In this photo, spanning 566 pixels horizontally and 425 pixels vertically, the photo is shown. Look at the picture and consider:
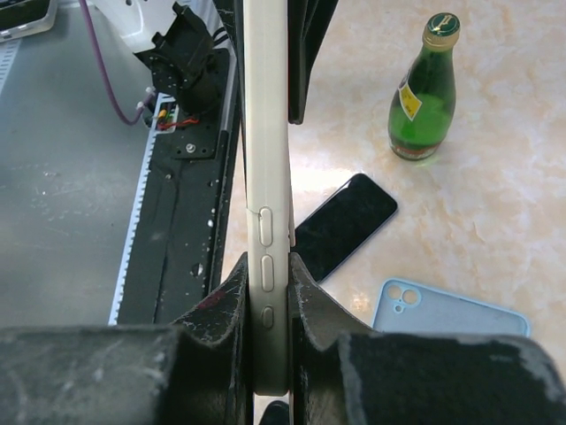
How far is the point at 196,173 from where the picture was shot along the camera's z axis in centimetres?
50.3

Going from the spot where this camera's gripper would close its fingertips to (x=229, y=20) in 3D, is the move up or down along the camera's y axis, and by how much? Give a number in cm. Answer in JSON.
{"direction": "up", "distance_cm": 10.2}

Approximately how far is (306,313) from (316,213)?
14.04 inches

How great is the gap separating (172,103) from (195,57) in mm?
151

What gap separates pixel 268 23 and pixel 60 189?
0.571 meters

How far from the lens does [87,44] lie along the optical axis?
648 mm

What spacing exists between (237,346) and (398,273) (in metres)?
0.361

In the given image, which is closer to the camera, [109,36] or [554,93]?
[554,93]

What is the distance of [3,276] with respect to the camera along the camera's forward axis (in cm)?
51.1

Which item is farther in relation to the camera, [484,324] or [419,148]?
[419,148]

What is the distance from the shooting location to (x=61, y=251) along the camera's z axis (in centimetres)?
50.5

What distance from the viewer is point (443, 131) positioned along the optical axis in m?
0.384

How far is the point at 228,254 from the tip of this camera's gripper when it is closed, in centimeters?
31.4

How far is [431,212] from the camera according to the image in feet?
1.368

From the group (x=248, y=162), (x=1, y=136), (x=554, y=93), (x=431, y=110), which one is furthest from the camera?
(x=1, y=136)

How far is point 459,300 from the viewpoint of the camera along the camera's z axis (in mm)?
378

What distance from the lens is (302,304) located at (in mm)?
92

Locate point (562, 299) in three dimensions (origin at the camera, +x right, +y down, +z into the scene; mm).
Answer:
(293, 88, 358)

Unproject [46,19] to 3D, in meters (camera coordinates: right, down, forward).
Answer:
(-0.459, -0.381, 0.666)

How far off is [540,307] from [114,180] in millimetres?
576

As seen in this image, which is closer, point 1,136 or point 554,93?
point 554,93

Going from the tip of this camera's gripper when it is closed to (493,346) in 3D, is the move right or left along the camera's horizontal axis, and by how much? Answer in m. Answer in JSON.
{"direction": "right", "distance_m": 0.024}

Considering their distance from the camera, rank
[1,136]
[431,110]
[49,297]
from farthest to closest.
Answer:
[1,136] → [49,297] → [431,110]

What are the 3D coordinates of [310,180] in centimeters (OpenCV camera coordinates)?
(3.7, -4.7, 46.4)

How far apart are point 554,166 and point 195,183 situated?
45.4 cm

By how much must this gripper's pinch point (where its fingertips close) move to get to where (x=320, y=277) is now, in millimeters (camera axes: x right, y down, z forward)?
(48, 53, 263)

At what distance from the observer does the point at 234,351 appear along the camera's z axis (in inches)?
2.72
